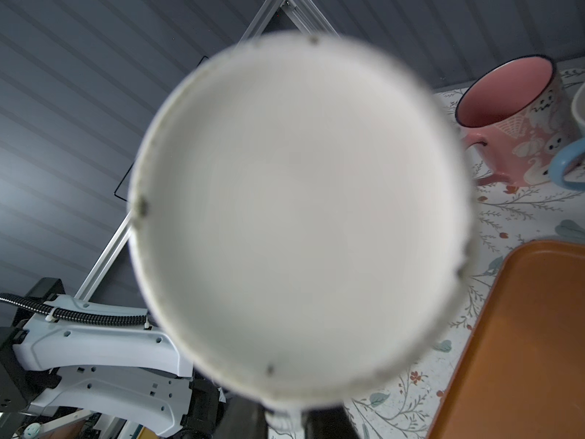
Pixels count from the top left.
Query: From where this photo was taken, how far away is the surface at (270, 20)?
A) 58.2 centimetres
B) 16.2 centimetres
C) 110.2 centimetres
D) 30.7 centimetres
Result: A
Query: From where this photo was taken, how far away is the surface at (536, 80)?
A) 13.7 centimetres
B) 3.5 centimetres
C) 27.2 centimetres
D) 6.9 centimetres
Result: C
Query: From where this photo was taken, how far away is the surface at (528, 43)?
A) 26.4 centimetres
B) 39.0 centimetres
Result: B
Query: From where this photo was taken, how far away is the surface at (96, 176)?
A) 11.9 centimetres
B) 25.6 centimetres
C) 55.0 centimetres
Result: C
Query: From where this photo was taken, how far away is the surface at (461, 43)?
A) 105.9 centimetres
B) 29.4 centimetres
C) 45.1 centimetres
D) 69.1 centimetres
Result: C
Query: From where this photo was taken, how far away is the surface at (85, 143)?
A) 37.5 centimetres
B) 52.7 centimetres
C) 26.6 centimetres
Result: B
